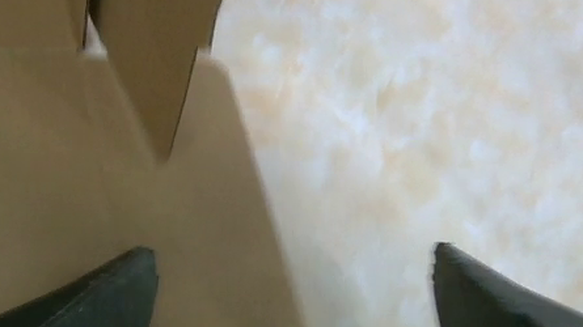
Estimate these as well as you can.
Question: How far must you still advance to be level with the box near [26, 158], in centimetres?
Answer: approximately 4.4 centimetres

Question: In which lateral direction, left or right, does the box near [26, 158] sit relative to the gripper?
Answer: left

